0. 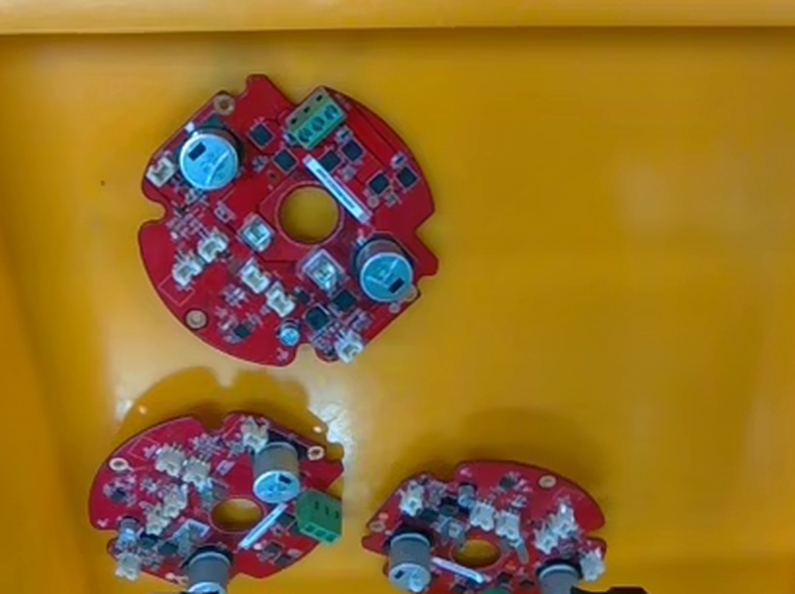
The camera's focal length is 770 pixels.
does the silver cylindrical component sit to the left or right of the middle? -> left
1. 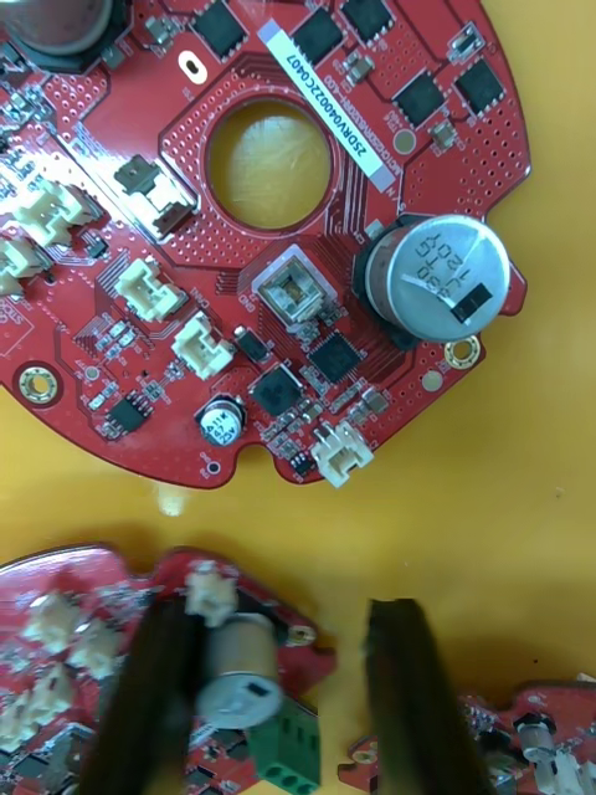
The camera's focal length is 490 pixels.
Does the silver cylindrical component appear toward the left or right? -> right
